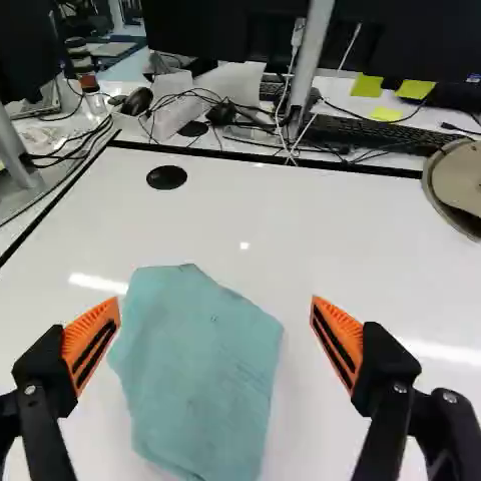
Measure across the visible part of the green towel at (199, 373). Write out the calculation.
True span ≈ 18.6 cm
Endpoints: (109, 359), (272, 385)
Apparent span = √((272 − 109)² + (385 − 359)²) = 165 px
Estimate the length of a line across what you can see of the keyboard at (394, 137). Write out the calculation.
True span ≈ 32.4 cm
Endpoints: (309, 129), (446, 143)
Apparent span = √((446 − 309)² + (143 − 129)²) = 138 px
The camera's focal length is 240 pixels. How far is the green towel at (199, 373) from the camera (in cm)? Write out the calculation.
Depth = focal length × true span ÷ apparent span = 240 × 18.6 ÷ 165 = 27.1 cm
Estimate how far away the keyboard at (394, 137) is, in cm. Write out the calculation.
Depth = focal length × true span ÷ apparent span = 240 × 32.4 ÷ 138 = 56.3 cm
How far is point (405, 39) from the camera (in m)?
0.47
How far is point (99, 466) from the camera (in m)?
0.22
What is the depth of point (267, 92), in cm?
70.4
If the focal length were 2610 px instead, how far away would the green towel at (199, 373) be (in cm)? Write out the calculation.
Depth = focal length × true span ÷ apparent span = 2610 × 18.6 ÷ 165 = 294.2 cm
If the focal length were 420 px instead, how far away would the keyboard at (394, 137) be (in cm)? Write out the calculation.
Depth = focal length × true span ÷ apparent span = 420 × 32.4 ÷ 138 = 98.6 cm
